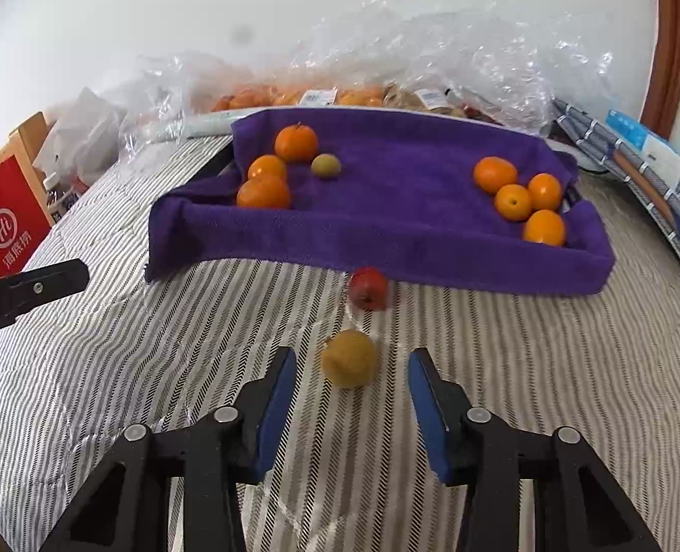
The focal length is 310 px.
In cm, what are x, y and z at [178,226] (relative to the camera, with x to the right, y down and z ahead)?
(-11.5, -3.5, 19.8)

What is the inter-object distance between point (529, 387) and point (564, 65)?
34.2cm

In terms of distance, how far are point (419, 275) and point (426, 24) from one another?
1.324ft

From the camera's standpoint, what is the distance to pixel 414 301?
0.184 metres

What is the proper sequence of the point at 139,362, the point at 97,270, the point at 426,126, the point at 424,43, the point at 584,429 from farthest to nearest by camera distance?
the point at 424,43, the point at 426,126, the point at 97,270, the point at 139,362, the point at 584,429

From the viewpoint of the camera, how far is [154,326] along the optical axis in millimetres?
178

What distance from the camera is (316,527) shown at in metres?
0.102

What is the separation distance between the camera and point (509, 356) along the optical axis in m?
0.151

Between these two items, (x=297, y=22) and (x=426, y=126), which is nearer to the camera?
(x=426, y=126)

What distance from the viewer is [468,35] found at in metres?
0.311

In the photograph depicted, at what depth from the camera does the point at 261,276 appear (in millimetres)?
203

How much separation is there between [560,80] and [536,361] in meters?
0.327

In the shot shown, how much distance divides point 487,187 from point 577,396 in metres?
0.181

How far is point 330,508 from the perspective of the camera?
4.26 inches

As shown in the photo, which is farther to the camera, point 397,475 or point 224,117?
point 224,117

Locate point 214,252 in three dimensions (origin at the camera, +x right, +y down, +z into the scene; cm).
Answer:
(-9.2, -1.7, 21.4)

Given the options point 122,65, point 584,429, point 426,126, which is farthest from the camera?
point 122,65

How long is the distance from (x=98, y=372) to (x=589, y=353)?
0.313 meters

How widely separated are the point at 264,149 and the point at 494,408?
0.308 meters

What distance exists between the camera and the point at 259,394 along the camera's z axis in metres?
0.083

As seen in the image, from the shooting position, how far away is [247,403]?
0.079m

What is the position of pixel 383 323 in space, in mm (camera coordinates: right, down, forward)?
(24, 27, 173)

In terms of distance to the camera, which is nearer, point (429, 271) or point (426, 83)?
point (429, 271)
